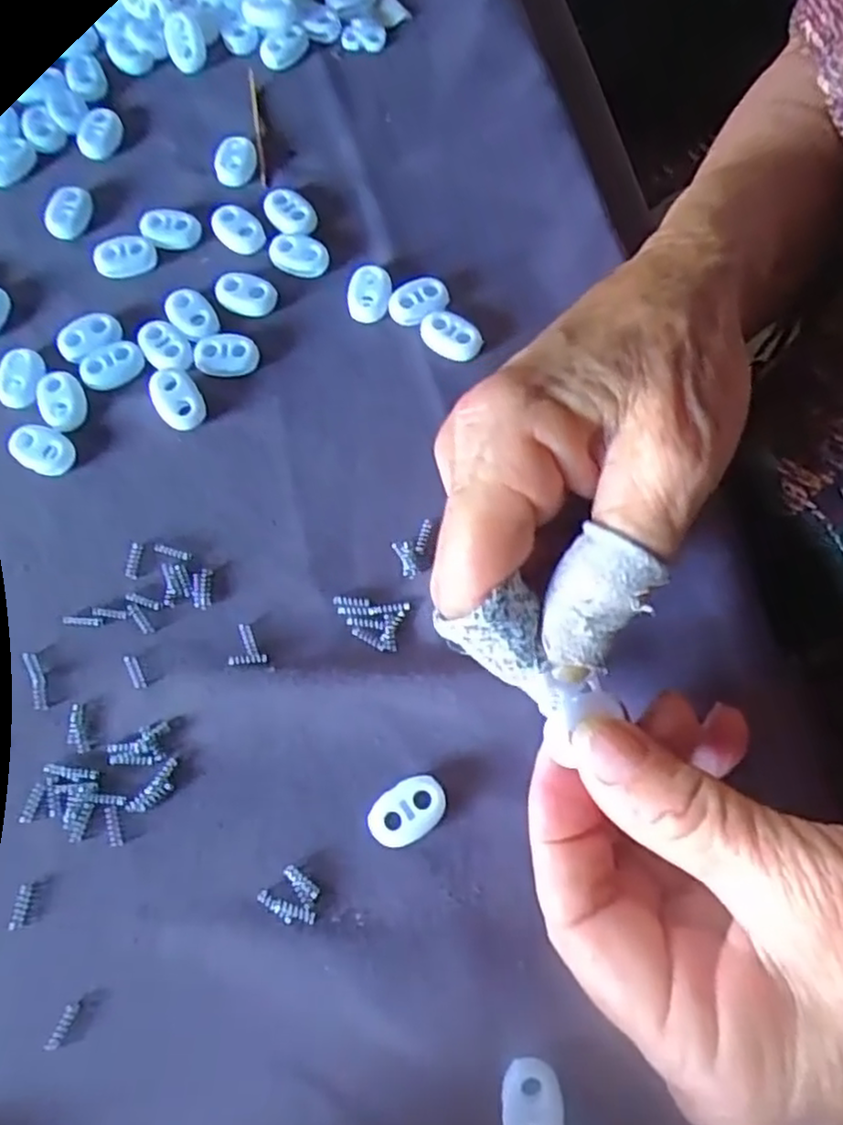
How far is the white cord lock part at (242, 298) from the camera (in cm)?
26.1
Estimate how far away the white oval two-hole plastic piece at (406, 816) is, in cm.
20.5
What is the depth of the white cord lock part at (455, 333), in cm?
25.5
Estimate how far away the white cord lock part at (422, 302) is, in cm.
25.9
